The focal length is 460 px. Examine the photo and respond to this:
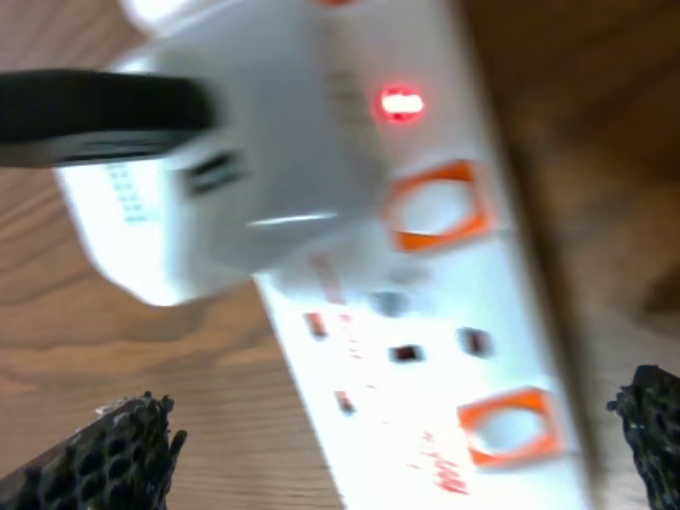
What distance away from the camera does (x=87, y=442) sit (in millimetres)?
77

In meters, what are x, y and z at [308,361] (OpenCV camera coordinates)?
(-0.008, 0.029, 0.125)

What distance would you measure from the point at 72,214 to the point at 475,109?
0.176 m

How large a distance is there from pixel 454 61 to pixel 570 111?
0.031 meters

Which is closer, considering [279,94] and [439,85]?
[279,94]

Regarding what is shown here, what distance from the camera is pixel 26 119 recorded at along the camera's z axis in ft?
0.178

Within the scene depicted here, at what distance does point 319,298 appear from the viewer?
0.384 ft

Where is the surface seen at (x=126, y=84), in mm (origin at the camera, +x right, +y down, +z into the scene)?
(-28, -22, 62)

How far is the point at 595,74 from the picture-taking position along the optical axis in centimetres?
9.6

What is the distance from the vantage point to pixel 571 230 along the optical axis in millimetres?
108

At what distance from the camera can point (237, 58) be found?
73mm

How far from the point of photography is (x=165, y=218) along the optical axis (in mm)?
89

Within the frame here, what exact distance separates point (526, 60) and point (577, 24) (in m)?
0.012

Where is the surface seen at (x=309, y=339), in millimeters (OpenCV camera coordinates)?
(-8, 22, 123)

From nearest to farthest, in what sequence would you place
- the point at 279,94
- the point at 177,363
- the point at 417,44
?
the point at 279,94
the point at 417,44
the point at 177,363

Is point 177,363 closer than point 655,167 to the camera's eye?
No

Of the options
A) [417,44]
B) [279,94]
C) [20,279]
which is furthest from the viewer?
[20,279]

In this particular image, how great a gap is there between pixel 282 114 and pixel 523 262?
0.062 meters

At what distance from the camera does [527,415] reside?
0.334 feet

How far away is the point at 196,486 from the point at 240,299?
10.5cm

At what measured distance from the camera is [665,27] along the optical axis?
0.088 meters

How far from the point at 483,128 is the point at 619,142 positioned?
31 millimetres
